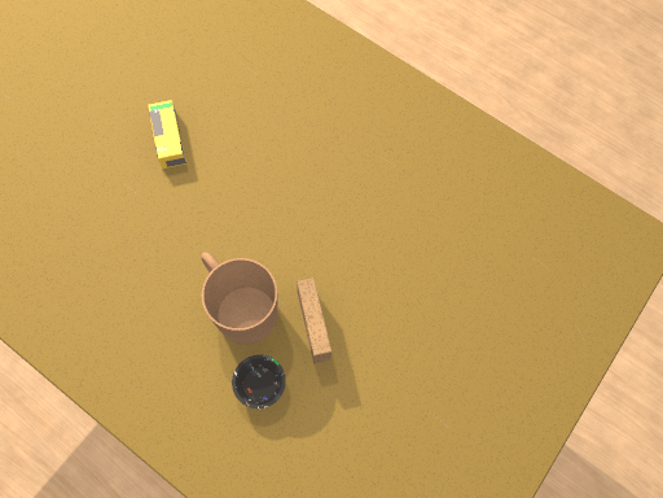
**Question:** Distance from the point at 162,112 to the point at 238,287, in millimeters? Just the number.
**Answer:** 248

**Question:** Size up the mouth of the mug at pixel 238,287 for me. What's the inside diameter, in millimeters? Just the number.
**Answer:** 74

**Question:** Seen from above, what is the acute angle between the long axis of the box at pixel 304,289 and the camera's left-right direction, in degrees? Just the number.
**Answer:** 76

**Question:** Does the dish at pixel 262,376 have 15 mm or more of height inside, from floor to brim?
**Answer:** Yep

